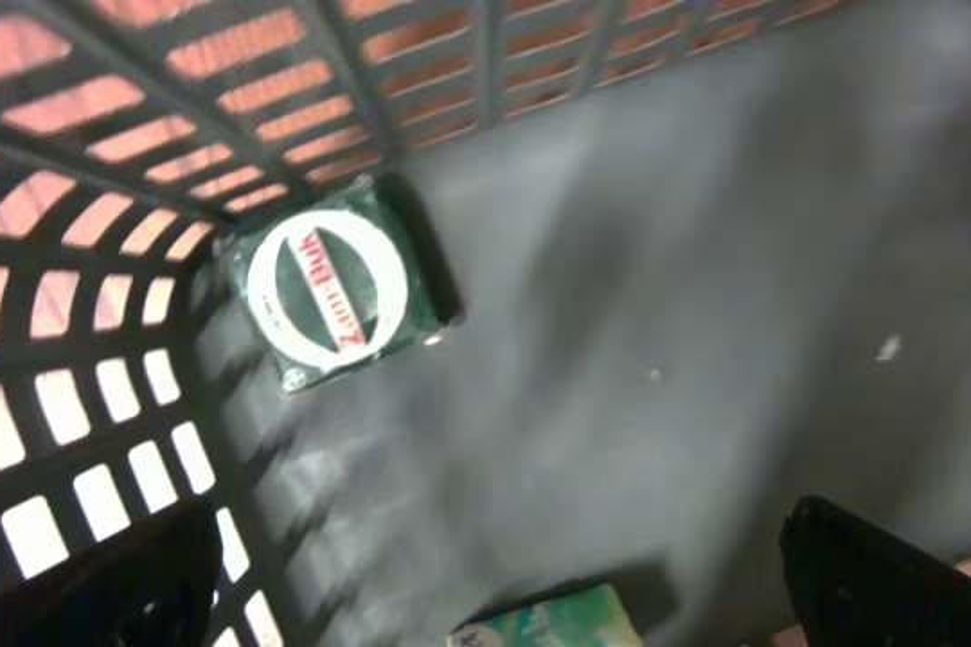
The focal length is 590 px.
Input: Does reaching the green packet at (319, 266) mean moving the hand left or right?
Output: Left for the green packet at (319, 266).
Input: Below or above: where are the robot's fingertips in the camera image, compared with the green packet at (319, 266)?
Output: In the camera image, the robot's fingertips are below the green packet at (319, 266).
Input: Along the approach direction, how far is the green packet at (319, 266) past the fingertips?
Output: 12.4 centimetres.
